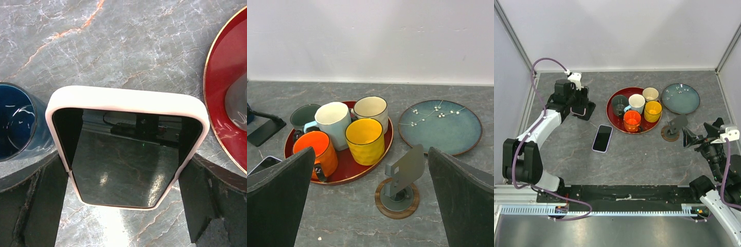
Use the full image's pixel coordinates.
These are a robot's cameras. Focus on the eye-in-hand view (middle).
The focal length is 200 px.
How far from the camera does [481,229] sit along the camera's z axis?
76mm

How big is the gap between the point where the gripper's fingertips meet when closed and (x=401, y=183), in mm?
223

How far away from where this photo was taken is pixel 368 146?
17.12 inches

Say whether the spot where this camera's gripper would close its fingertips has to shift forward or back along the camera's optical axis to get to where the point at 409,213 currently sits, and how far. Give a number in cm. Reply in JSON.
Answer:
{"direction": "forward", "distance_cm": 24.4}

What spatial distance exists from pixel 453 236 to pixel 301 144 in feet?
1.359

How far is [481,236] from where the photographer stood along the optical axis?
0.252 ft

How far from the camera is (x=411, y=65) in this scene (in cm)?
72.0

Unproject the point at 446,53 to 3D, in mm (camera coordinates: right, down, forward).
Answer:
(253, -233, 660)

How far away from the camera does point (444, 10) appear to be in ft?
1.907

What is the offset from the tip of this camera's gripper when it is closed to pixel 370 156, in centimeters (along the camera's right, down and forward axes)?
(0.1, 5.5, 31.2)

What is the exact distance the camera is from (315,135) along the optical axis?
1.555ft

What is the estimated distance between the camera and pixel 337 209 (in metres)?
0.426

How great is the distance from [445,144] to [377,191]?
0.674ft

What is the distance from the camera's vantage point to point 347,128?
475mm

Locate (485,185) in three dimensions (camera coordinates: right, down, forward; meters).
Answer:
(0.045, 0.024, 0.077)

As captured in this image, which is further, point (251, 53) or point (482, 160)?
point (251, 53)

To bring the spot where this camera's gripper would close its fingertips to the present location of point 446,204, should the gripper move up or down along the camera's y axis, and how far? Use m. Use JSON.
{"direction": "down", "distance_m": 0.024}

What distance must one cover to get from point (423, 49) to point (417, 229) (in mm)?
545

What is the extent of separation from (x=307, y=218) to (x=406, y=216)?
8.16 inches

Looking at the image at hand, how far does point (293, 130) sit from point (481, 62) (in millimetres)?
634

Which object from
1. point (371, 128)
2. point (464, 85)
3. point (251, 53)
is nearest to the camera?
point (371, 128)

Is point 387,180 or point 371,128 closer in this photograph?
point 387,180

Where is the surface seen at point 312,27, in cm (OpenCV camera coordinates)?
(-20.9, -34.6, 71.9)

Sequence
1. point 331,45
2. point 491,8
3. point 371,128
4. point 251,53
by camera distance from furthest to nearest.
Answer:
point 251,53, point 331,45, point 491,8, point 371,128

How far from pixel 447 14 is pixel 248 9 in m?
0.700

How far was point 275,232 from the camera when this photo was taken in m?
0.091

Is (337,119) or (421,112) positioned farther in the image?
(421,112)
